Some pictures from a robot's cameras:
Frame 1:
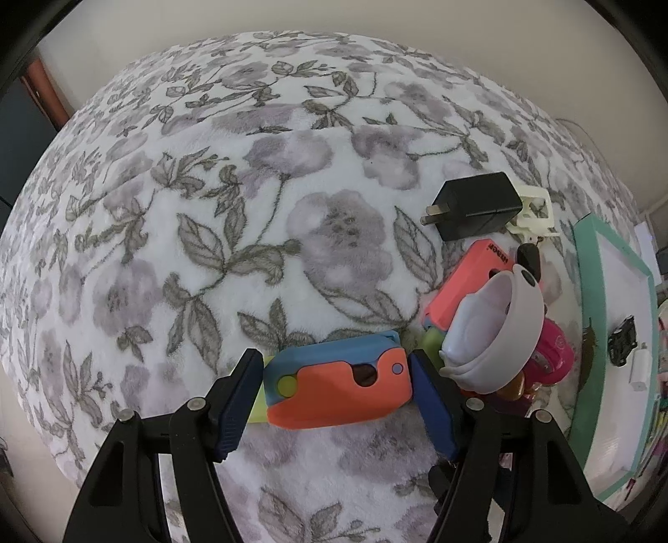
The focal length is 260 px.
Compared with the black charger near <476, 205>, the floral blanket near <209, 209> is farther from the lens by 3.3 cm.
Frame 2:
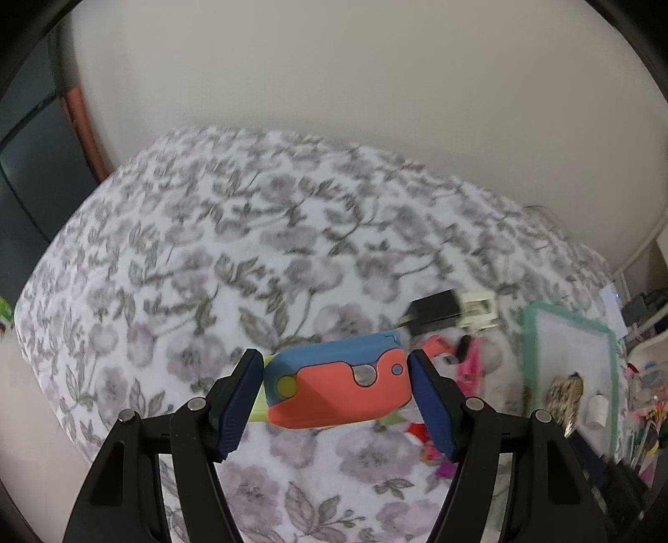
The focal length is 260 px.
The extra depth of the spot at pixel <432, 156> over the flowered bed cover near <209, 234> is 11.6 cm.
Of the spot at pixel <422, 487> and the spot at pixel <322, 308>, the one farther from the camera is the spot at pixel <322, 308>.
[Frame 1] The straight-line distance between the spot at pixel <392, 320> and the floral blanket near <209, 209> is 14.3 cm.
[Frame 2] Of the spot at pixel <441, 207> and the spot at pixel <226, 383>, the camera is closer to the spot at pixel <226, 383>.
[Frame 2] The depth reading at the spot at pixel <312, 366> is 11.6 cm.
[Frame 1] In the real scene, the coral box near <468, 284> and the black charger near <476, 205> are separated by 4.7 cm, point to point.
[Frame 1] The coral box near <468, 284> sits 13.3 cm from the camera.
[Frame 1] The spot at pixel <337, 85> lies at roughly 20.8 cm from the camera.
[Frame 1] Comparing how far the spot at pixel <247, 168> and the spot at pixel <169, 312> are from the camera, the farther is the spot at pixel <247, 168>.
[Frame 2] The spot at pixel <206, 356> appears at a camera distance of 24.0 cm.
